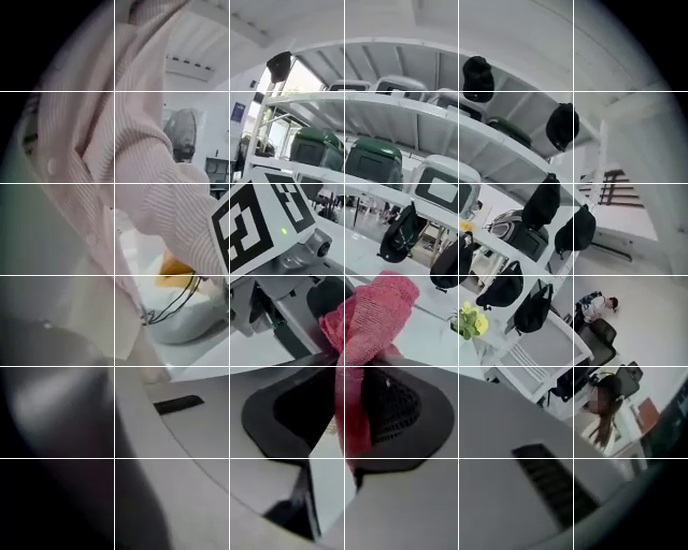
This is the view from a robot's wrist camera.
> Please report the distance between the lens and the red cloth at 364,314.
About 0.097m.
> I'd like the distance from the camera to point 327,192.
About 2.330m.
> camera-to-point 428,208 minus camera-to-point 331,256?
About -0.210m.
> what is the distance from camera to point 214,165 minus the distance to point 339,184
About 1.897m.
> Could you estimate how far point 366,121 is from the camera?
About 0.873m.
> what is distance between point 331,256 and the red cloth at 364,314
About 0.751m.
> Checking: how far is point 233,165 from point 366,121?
About 3.970m.
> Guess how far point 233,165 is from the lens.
About 3.021m.
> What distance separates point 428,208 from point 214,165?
About 4.552m.
